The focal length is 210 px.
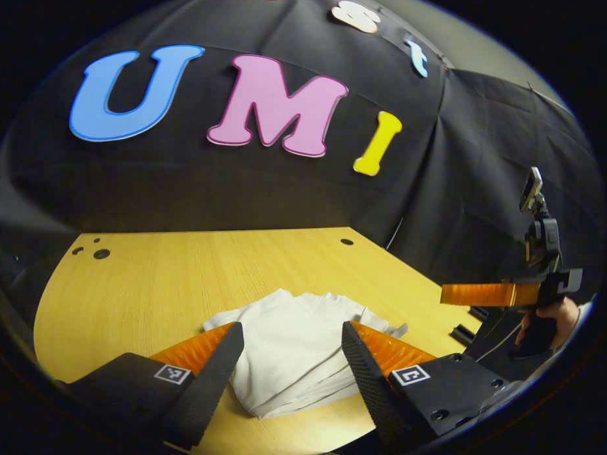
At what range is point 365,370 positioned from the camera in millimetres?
76

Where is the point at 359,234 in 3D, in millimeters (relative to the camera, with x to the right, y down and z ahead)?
(222, 28, 801)

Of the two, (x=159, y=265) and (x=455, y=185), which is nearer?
(x=159, y=265)

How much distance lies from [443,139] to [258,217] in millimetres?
813

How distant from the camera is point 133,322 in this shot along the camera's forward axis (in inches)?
7.86

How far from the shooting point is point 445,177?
706 millimetres

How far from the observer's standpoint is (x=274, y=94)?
38.2 centimetres

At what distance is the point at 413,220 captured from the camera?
802mm

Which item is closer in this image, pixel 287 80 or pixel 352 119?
pixel 287 80

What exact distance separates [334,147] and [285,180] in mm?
172

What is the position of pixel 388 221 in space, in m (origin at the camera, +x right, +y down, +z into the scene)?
(0.357, -0.029, 0.827)

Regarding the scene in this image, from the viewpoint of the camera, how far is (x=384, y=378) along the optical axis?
0.062 metres

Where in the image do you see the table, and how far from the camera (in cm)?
[151, 281], 29.4 cm

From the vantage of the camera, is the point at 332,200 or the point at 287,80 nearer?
the point at 287,80

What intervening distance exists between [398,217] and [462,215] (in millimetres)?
364

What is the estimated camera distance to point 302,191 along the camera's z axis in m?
0.599

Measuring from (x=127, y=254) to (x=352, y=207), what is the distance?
677 mm

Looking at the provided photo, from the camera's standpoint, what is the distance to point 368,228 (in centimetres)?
79.9
